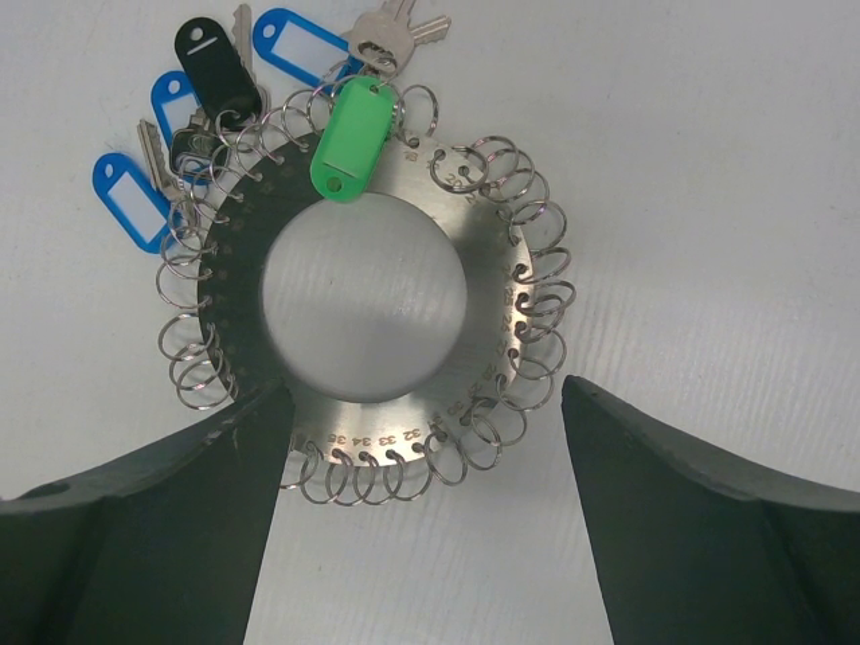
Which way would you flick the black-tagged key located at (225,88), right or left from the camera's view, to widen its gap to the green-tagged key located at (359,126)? left
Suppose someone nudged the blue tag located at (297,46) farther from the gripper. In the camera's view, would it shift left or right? left
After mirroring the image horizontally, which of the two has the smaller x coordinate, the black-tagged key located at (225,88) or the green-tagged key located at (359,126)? the green-tagged key
